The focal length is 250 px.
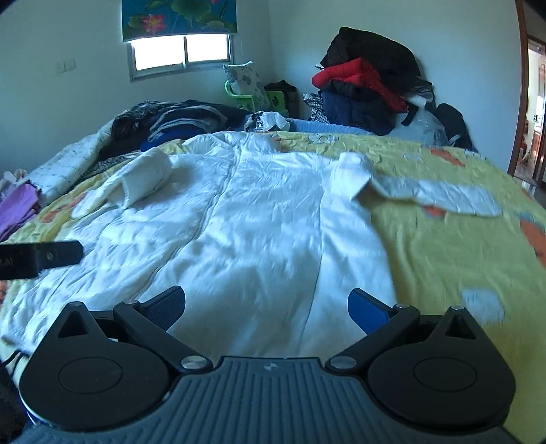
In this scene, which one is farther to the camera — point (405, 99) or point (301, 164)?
point (405, 99)

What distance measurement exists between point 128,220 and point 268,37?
2.95 m

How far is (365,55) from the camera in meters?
1.35

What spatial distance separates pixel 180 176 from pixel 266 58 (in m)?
2.69

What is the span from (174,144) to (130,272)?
0.58 m

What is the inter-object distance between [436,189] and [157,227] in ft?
1.66

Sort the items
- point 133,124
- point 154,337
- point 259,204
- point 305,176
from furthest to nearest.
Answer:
1. point 133,124
2. point 305,176
3. point 259,204
4. point 154,337

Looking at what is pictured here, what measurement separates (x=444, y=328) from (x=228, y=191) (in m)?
0.42

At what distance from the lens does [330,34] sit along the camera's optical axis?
185.3 centimetres

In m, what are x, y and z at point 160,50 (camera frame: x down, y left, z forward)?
(-1.594, 0.979, 1.708)

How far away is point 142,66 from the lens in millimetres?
1676

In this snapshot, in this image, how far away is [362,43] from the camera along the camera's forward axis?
4.440ft

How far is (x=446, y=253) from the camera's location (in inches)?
11.71

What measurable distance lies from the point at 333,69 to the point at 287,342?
184.8 cm

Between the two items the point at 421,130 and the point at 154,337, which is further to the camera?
the point at 421,130

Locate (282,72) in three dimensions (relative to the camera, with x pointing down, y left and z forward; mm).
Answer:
(-1761, -139, 2505)

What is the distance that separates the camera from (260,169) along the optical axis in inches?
20.87

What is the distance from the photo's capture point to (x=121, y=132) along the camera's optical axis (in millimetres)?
937

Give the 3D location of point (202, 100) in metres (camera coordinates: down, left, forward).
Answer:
(-1.224, 0.650, 2.168)

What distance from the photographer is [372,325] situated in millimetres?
99

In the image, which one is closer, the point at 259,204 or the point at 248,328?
the point at 248,328

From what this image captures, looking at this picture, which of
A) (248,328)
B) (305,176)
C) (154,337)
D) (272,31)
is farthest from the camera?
(272,31)

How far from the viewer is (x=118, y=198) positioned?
1.392 feet
